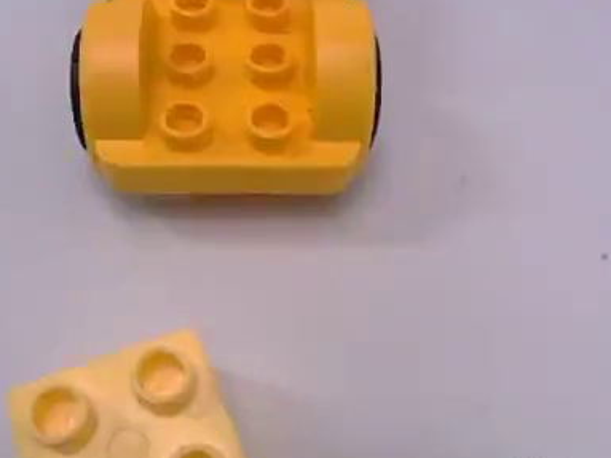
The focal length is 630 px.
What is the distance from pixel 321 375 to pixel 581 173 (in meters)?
0.078

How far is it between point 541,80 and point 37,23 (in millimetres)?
129

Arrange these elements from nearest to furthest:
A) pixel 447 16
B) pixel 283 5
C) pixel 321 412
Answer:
pixel 321 412 → pixel 283 5 → pixel 447 16

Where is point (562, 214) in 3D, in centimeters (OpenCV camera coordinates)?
(5.6, -0.3, 14.3)

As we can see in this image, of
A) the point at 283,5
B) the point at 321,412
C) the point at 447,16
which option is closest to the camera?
the point at 321,412

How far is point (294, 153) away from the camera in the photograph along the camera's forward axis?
12.1 cm

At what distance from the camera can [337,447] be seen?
0.368ft

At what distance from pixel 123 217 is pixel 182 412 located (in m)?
0.054

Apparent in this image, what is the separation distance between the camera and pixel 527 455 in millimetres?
115

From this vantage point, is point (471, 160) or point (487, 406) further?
point (471, 160)

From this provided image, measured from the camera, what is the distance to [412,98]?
15.7cm

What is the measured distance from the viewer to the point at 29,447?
86 mm

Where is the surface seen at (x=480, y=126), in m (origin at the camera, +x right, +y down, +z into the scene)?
(0.041, -0.024, 0.154)

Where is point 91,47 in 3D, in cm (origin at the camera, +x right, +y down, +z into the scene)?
(-4.0, -3.4, 11.5)

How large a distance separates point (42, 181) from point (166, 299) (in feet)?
0.136

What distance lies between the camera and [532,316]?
12.9 cm

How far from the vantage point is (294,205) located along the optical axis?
138mm

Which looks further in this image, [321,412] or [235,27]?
[235,27]

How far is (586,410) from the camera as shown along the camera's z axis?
4.73 inches

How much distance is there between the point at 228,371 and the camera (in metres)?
0.117

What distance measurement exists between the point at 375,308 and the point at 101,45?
0.240ft

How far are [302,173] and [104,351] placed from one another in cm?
5.1
